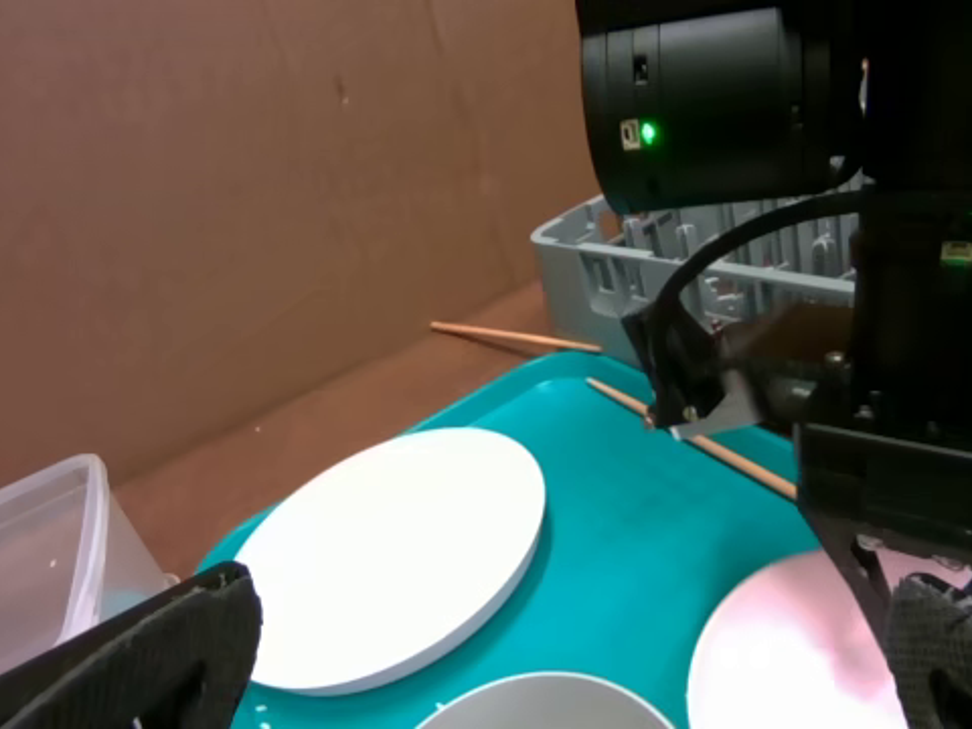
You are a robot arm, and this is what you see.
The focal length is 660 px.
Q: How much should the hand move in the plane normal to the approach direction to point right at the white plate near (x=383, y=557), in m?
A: Shift 0.108m to the left and 0.184m down.
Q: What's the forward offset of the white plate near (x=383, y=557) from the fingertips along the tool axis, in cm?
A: Still 21.1cm.
